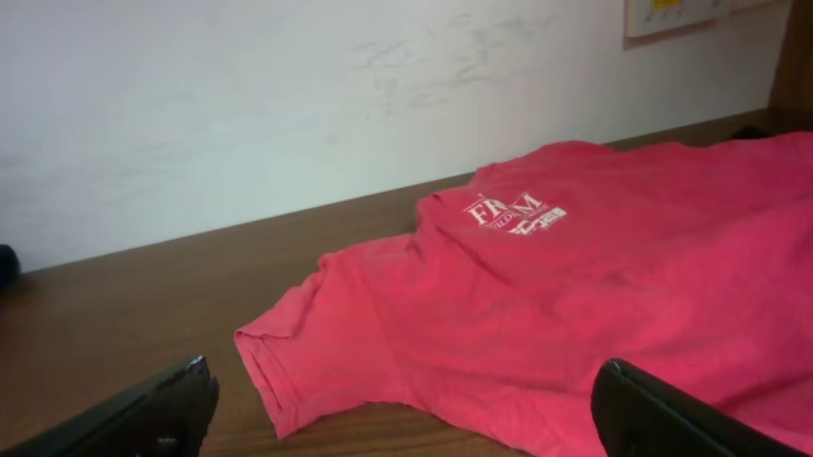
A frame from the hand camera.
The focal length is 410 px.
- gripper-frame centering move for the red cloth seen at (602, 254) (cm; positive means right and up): 18.3, -11.0
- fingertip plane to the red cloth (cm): 26.5
